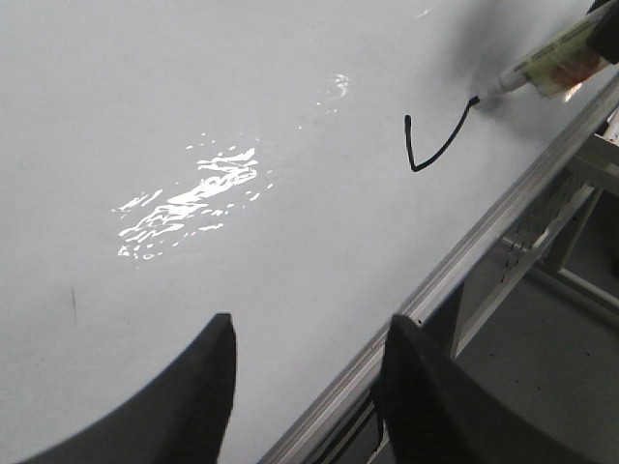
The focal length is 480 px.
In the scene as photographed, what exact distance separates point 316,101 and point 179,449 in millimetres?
228

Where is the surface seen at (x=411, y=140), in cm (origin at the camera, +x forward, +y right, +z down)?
(30.1, 6.4, -4.5)

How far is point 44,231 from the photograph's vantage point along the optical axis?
208 mm

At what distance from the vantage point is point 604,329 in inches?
43.44

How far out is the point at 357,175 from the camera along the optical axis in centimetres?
28.3

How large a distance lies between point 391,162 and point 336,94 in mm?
54

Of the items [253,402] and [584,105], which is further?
[584,105]

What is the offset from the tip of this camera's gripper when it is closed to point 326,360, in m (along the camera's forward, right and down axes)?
(0.157, 0.010, 0.051)

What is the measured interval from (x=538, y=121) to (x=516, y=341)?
0.901 meters

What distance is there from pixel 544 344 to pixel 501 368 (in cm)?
11.8

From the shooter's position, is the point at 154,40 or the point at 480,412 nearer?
the point at 480,412

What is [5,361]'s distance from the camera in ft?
0.659

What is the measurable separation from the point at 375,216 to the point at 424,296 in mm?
62

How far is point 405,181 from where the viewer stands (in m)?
0.298

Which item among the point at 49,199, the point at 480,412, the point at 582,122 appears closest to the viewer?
the point at 480,412

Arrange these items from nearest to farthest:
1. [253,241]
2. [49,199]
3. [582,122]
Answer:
[49,199], [253,241], [582,122]

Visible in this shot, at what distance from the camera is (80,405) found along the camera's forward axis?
21.4 centimetres

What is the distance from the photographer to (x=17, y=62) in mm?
202

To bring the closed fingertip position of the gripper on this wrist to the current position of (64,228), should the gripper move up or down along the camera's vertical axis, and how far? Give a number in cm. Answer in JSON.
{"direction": "up", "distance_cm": 2.6}

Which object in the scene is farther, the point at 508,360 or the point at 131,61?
the point at 508,360

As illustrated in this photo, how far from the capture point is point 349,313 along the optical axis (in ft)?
0.919

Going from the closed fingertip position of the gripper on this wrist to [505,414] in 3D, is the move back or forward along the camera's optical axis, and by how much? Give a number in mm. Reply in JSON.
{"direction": "back", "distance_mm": 42}

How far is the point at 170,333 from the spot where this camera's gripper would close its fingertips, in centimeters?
13.7

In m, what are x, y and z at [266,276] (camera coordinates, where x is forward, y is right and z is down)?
(0.256, -0.023, 0.035)

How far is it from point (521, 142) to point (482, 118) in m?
0.040

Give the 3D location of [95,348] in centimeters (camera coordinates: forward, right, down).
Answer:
(21.7, -9.7, 6.1)

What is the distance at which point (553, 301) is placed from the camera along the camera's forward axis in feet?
3.794
